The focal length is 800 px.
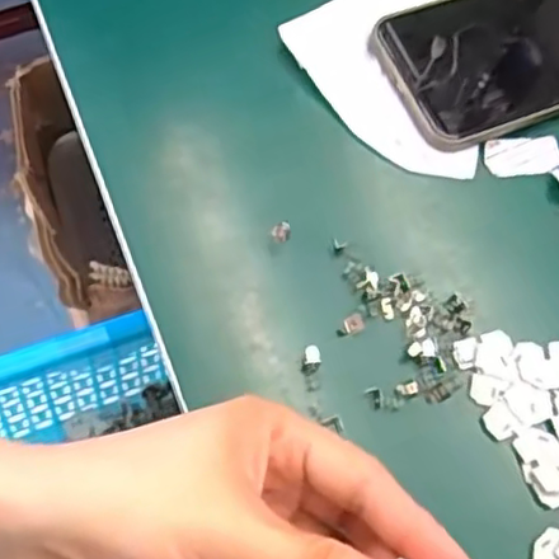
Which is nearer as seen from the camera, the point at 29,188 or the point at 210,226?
the point at 210,226

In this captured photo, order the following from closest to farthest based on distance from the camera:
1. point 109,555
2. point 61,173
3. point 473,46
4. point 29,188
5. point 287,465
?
point 109,555 → point 287,465 → point 473,46 → point 29,188 → point 61,173

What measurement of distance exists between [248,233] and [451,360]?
0.10 m

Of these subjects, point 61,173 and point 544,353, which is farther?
point 61,173

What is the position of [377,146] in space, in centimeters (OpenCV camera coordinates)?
(4.7, -6.3, 38.3)

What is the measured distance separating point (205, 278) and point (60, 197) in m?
0.62

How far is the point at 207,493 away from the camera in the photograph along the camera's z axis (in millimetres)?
241

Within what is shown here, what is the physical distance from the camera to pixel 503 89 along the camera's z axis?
397 millimetres

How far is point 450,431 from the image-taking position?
33.5 centimetres

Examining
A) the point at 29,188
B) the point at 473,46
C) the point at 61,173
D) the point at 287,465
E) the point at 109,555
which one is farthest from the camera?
the point at 61,173

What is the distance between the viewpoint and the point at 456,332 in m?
0.35

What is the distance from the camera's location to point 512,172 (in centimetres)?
38.6

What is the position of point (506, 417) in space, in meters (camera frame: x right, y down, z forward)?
(0.093, 0.056, 0.337)

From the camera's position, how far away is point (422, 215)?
36.9 centimetres

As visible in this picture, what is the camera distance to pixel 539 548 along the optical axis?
32.0 cm

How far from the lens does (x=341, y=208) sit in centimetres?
36.4

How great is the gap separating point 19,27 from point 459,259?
81.4 centimetres

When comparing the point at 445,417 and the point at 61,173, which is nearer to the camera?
the point at 445,417

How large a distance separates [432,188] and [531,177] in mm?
50

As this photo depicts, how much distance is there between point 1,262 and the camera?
43.55 inches

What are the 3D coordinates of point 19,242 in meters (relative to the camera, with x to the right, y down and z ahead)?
(-0.364, -0.052, 1.110)

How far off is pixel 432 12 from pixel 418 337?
172 mm

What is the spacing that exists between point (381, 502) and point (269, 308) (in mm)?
116
